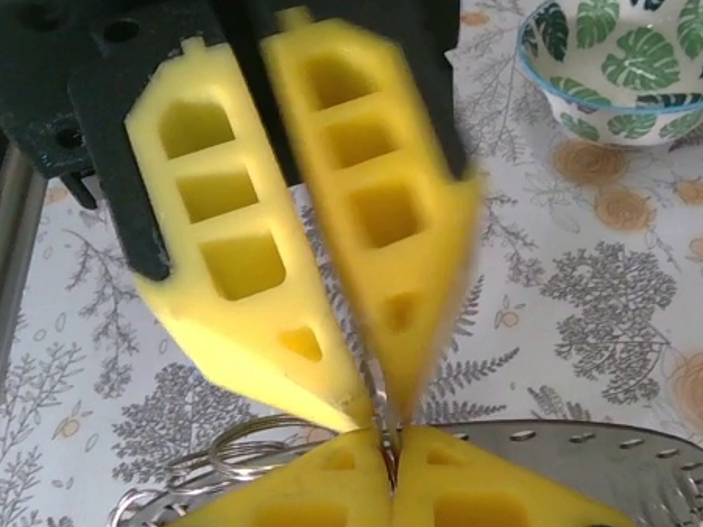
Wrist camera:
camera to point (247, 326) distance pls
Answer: 8.9 cm
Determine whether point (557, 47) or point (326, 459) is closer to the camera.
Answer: Point (326, 459)
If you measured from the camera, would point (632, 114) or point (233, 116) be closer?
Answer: Point (233, 116)
